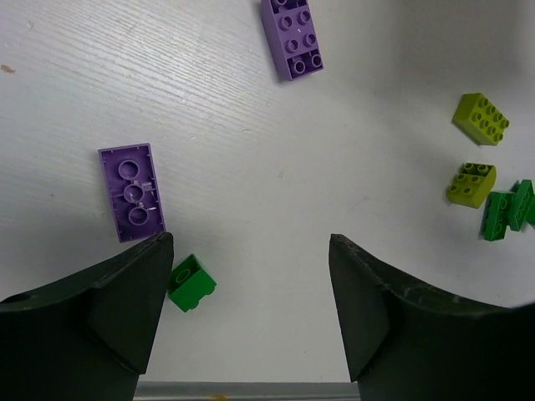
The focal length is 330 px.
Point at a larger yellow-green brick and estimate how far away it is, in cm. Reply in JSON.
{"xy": [478, 117], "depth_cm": 34.4}
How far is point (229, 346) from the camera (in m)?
0.303
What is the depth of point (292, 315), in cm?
32.6
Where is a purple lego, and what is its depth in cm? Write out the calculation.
Location: (127, 164)
Endpoints: (108, 196), (156, 187)
Size in pixels = √((156 - 108)² + (196 - 187)²) = 49 px
Physical size ≈ 3.1 cm
Depth = focal length · physical size / size in pixels = 330 · 3.1 / 49 = 20.9 cm
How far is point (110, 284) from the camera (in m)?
0.088
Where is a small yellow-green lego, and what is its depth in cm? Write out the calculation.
Location: (469, 190)
Endpoints: (460, 204), (484, 164)
Size in pixels = √((484 - 460)² + (204 - 164)²) = 47 px
Physical size ≈ 5.1 cm
Depth = focal length · physical size / size in pixels = 330 · 5.1 / 47 = 35.8 cm
